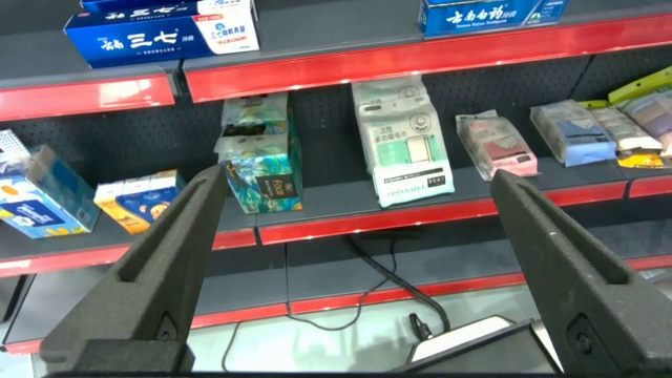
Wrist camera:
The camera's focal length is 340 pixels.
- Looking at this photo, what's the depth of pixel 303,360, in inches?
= 42.7
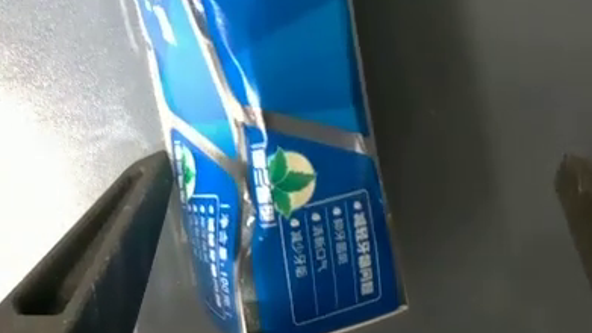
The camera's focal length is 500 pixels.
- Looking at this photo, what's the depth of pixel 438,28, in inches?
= 6.3
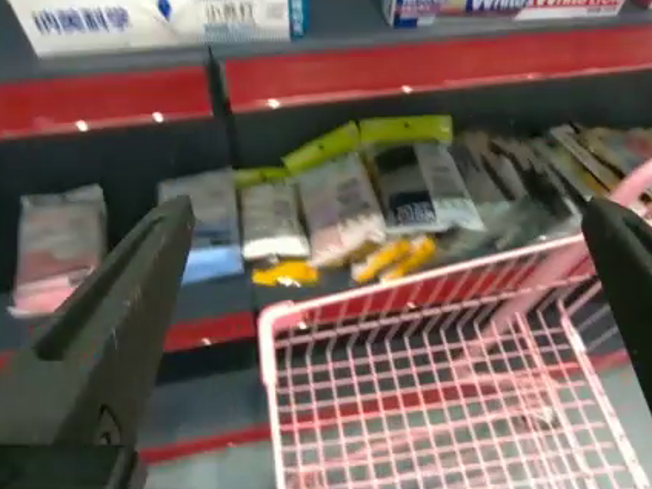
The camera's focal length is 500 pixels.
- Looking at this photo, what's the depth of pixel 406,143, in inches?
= 32.2
